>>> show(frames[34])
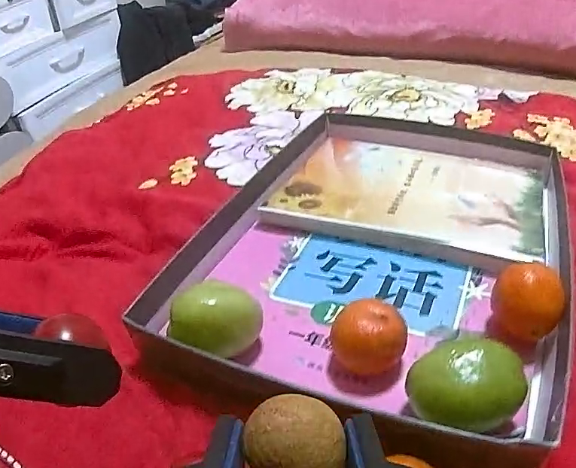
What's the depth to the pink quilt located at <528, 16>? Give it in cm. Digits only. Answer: 64.2
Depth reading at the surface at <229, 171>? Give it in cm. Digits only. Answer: 41.8
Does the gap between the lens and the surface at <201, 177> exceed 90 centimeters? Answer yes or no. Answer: no
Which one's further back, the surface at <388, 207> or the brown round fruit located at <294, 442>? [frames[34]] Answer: surface at <388, 207>
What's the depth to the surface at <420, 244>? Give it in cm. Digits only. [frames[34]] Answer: 29.5
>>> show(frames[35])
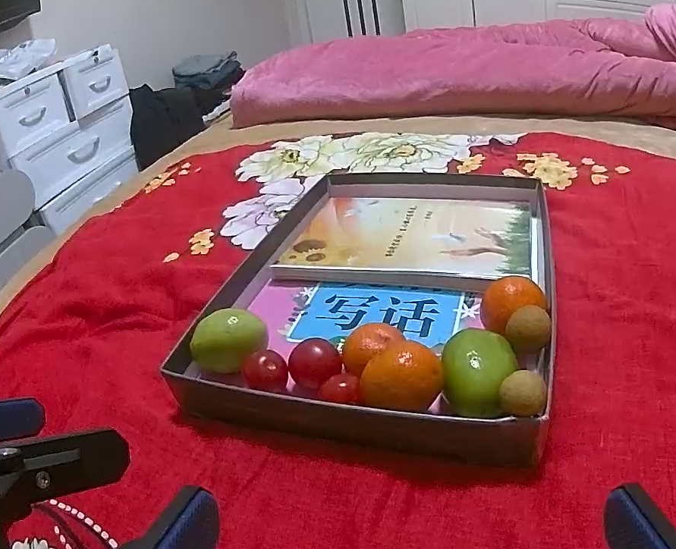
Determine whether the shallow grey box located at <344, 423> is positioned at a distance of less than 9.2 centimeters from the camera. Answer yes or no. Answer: no
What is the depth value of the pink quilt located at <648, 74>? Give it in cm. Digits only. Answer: 62.6
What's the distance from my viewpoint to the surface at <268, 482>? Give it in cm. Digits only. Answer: 22.8
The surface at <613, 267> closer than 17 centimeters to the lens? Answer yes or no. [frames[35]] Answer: no
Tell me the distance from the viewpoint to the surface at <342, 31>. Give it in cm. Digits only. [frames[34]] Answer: 75.7
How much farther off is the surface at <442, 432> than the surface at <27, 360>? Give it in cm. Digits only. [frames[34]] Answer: 5.5
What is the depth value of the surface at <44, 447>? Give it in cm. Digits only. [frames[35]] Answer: 11.6
